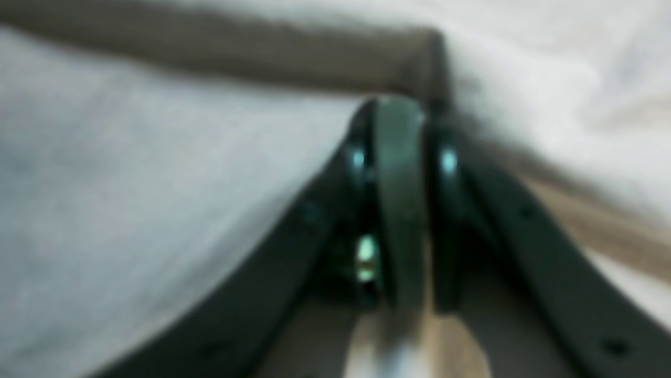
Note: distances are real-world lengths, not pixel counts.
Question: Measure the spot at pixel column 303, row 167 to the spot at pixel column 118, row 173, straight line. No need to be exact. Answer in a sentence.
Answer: It's about 0.04 meters.

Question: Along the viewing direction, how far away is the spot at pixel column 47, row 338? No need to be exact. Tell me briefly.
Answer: About 0.13 meters from the camera.

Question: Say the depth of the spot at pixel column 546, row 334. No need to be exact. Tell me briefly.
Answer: About 0.06 meters from the camera.

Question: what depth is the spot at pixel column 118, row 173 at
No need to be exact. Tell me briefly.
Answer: 0.13 meters.

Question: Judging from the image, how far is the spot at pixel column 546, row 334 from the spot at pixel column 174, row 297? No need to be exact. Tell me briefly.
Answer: Around 0.09 meters.

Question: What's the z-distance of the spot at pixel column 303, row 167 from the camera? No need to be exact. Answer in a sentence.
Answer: I'd estimate 0.12 meters.

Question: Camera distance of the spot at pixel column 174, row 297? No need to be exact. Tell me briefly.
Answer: Estimated at 0.12 meters.

